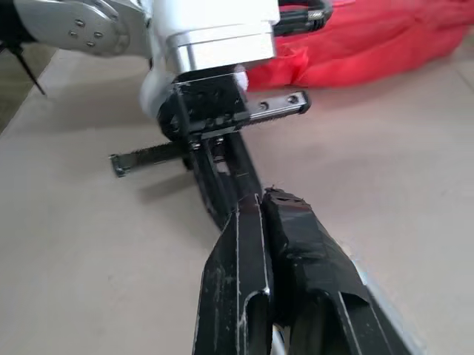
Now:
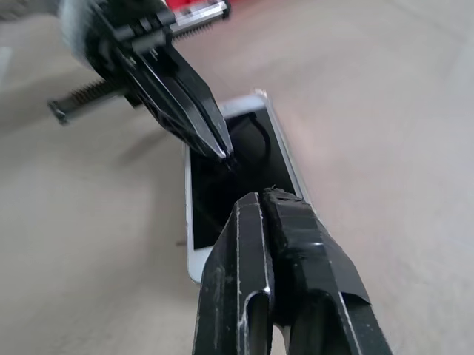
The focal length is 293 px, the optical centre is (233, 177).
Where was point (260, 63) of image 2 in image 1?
[379, 206]
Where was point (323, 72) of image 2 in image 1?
[464, 264]
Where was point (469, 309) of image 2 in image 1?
out of view
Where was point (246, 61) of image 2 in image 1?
[361, 193]
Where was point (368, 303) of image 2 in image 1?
on the gripper
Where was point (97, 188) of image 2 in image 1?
[139, 302]
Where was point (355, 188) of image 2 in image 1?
out of view
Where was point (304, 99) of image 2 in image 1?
[431, 300]
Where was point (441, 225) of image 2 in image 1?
out of view
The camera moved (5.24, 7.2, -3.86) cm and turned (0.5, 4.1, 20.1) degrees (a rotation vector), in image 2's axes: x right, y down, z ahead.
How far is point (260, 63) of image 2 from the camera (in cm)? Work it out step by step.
Match in image 1: (379, 206)
Lens distortion: small
With the camera's turn undone = (379, 206) rotated by (-0.5, -4.1, -20.1) degrees = (356, 161)
Shift in y = 161 - 63 = 98 px
Pixels from centre = 161 - 177 = -16 px
Depth = (focal length × move down - pixels from centre × move ahead) / shift = (293 × 7.2 - (-16) × (-3.86)) / 98 = (2109.6 - 61.76) / 98 = 2047.84 / 98 = 20.9 cm
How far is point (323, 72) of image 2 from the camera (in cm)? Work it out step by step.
Match in image 1: (464, 264)
Lens distortion: small
With the camera's turn undone = (464, 264) rotated by (-0.5, -4.1, -20.1) degrees = (447, 185)
Shift in x = 447 - 323 = 124 px
Pixels from centre = 447 - 233 = 214 px
Depth = (focal length × move right - pixels from centre × move ahead) / shift = (293 × 5.24 - 214 × (-3.86)) / 124 = (1535.32 - (-826.04)) / 124 = 2361.36 / 124 = 19.0 cm
